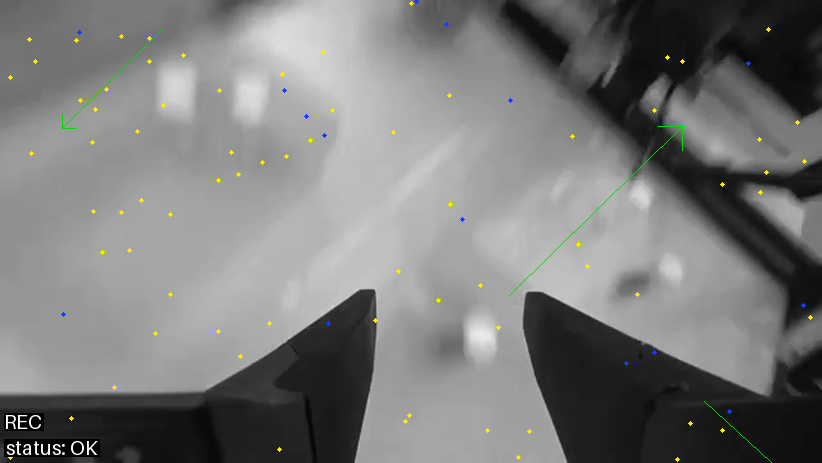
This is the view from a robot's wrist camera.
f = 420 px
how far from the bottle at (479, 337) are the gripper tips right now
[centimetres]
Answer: Distance is 23 cm.
